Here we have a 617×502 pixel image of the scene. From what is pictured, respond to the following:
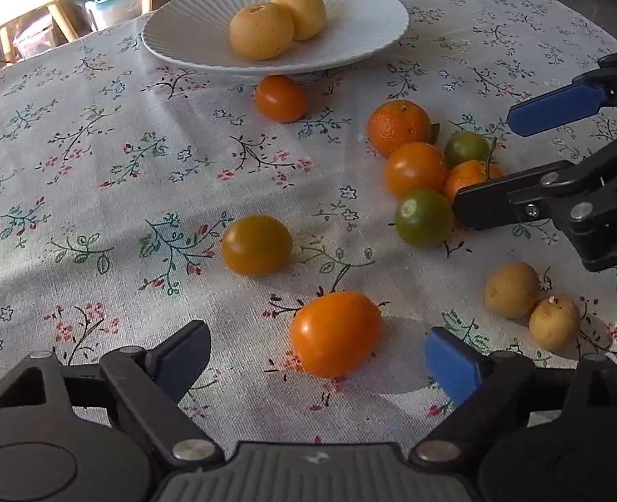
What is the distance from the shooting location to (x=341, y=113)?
0.270 meters

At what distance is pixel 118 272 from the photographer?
0.194 m

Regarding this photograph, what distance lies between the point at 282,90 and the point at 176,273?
135mm

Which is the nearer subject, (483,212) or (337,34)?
(483,212)

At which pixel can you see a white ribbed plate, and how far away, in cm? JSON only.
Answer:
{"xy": [197, 37], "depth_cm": 30.2}

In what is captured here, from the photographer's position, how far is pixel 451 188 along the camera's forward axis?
204 millimetres

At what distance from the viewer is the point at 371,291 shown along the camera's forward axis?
0.621 ft

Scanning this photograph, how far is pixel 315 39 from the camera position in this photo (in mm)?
319

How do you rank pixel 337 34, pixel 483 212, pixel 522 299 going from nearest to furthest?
pixel 483 212 < pixel 522 299 < pixel 337 34

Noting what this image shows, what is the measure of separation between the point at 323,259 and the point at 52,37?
1.245 meters

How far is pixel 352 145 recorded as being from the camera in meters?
0.249

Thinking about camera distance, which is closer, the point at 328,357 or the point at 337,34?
the point at 328,357

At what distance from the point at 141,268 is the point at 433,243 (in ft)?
0.482

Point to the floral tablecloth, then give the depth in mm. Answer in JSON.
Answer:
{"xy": [80, 164], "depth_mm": 238}

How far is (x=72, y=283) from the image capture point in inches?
7.42

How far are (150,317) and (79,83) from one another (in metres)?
0.240

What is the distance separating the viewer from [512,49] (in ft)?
1.104

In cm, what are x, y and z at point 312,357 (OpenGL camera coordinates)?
(0.1, -4.0, -15.3)

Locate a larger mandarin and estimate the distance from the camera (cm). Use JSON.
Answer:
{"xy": [398, 126], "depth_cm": 22.5}

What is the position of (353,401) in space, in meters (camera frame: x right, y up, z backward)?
(0.018, -0.061, -0.159)

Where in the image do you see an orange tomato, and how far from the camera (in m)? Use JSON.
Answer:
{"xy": [335, 333], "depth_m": 0.153}
